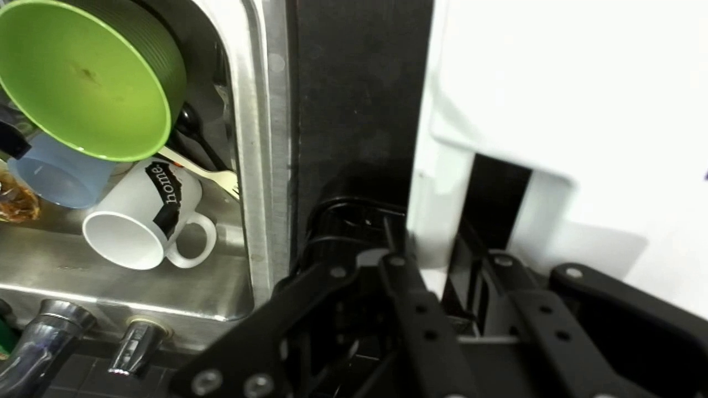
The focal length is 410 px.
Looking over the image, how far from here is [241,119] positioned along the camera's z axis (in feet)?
0.901

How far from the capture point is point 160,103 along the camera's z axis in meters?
0.368

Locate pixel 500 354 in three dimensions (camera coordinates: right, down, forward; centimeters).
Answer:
(3.2, 3.4, 9.0)

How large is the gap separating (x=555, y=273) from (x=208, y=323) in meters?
0.436

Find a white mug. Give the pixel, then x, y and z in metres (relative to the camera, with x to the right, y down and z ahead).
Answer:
[141, 215], at (-0.218, 0.016, 0.414)

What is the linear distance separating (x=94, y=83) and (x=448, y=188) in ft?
1.198

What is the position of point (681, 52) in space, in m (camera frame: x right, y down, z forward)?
(0.081, -0.037, 0.102)

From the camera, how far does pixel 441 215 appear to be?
0.471ft

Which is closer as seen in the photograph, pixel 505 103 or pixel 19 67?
pixel 505 103

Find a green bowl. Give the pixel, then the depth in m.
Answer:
(82,82), 0.363 m

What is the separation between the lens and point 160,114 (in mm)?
367

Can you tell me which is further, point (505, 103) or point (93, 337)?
point (93, 337)

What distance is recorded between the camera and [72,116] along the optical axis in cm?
37.0

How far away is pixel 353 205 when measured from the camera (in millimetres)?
258

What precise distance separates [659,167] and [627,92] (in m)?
0.027

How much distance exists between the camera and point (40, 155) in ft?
1.340

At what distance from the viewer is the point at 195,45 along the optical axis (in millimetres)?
380

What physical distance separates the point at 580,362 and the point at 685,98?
78mm

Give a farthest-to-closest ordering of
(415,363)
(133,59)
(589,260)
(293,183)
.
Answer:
(133,59) > (293,183) > (589,260) > (415,363)
